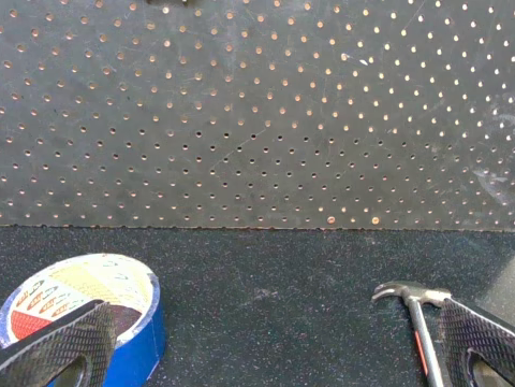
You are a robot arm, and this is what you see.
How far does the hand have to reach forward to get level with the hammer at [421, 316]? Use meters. 0.132 meters forward.
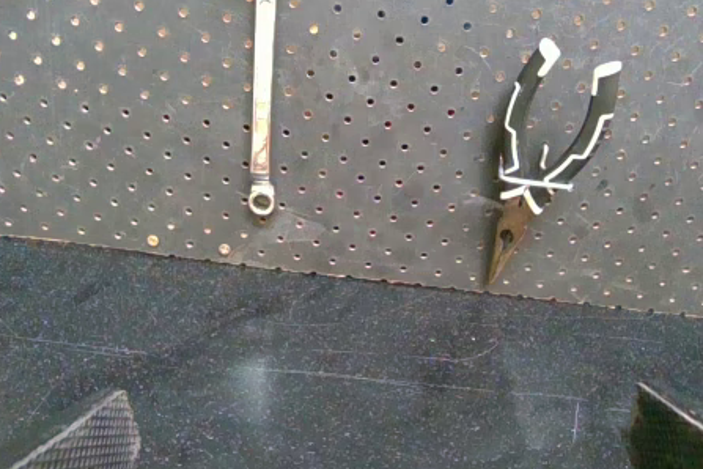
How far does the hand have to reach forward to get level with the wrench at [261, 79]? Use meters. 0.249 meters forward.
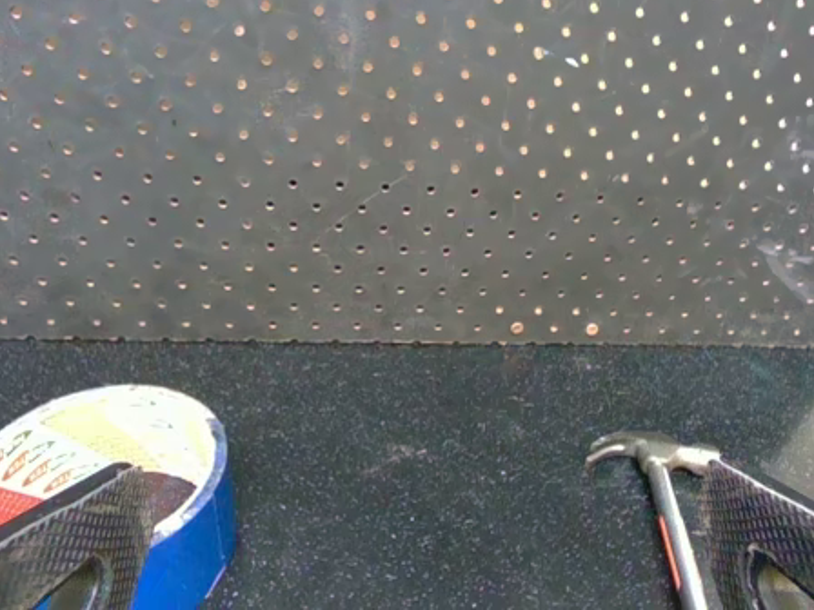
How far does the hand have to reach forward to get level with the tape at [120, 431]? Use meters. 0.121 meters forward.
